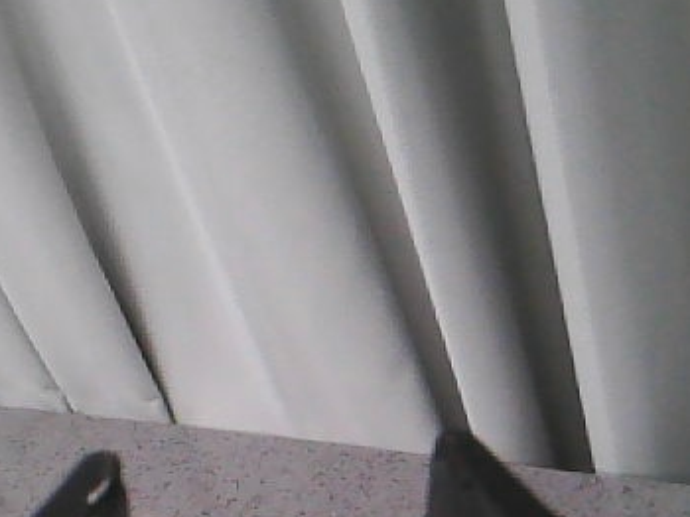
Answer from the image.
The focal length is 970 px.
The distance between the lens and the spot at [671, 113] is 42.9 centimeters.
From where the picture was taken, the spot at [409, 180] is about 46.0 centimeters away.
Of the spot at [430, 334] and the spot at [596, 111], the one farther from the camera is the spot at [430, 334].
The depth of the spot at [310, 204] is 49.0 centimeters.
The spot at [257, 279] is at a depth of 53.1 centimeters.
